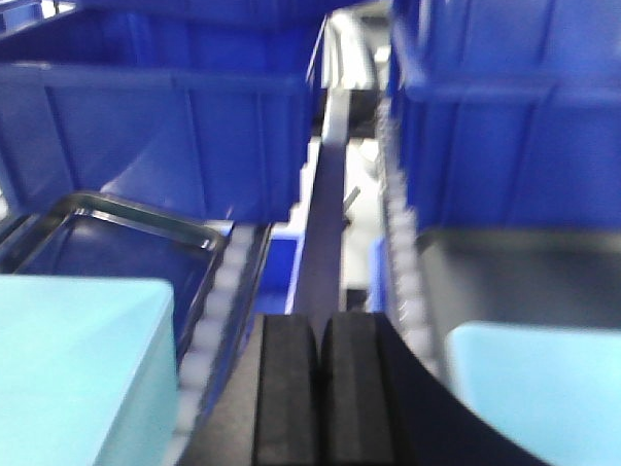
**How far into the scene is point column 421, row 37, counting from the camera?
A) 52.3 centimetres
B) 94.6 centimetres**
A

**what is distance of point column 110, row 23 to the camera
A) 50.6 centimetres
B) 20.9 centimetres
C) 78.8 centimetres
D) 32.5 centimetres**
C

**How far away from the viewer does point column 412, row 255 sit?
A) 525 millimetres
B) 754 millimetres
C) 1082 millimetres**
A

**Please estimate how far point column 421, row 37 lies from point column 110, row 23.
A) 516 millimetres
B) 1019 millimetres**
A

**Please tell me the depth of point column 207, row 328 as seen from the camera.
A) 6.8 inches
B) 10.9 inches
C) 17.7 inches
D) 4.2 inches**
C

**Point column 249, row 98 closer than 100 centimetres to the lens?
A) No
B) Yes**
B

